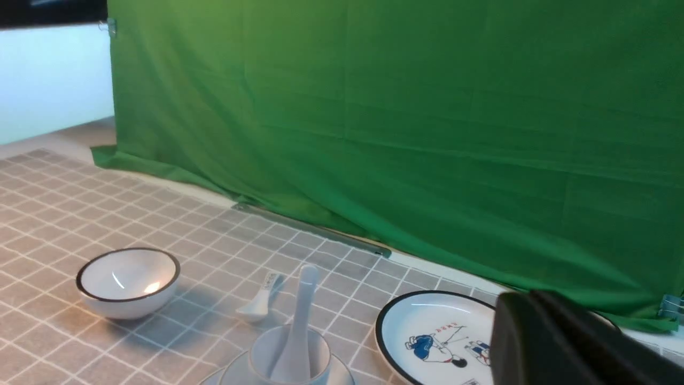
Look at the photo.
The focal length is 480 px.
Is the spot at column 82, row 166 nearer to the camera than the spot at column 369, row 24, or the other way round?
A) the spot at column 82, row 166 B) the spot at column 369, row 24
Answer: B
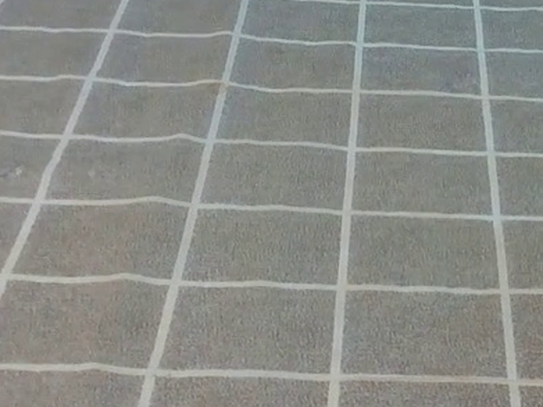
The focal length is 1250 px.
Is the spot at column 354, row 345 nearer to the camera than the spot at column 250, row 18, or the other way round?
A) the spot at column 354, row 345 B) the spot at column 250, row 18
Answer: A
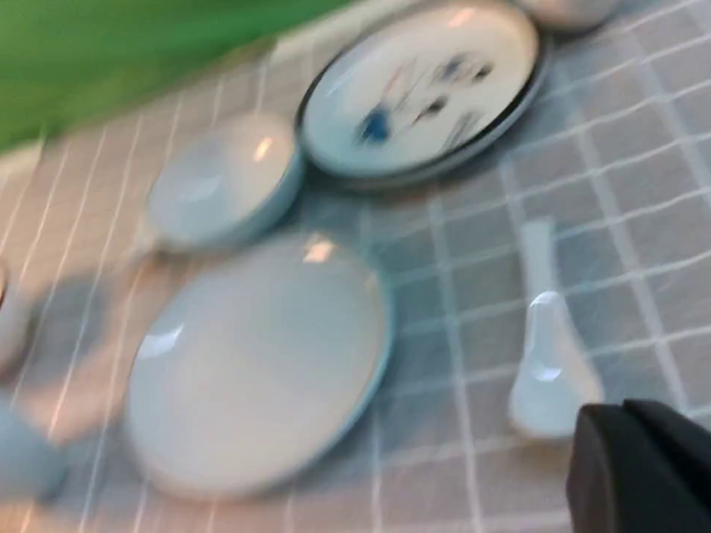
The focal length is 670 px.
Is the spot at column 470, row 34 nearer to the camera than the spot at column 527, row 397, or the other way round?
A) the spot at column 470, row 34 B) the spot at column 527, row 397
Answer: B
